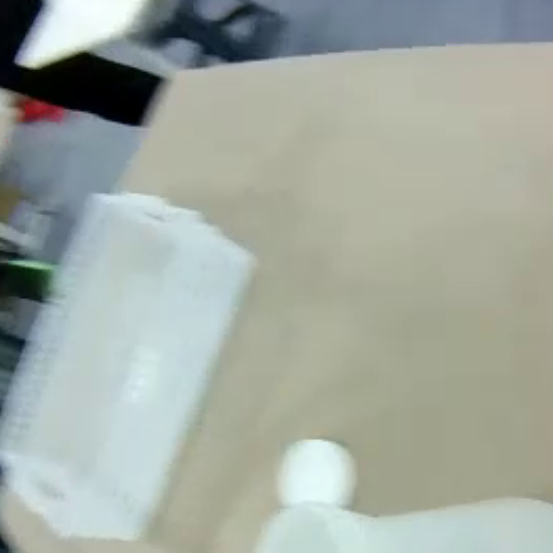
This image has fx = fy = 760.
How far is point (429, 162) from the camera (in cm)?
52.9
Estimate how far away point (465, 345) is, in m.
0.460
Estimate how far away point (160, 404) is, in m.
0.633
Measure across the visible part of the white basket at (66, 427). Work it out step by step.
Actual span ≈ 29.2 cm
Opposite edges: (51, 526), (180, 211)
Span in pixels = sqrt((180 - 51)^2 + (526 - 211)^2) = 340 px
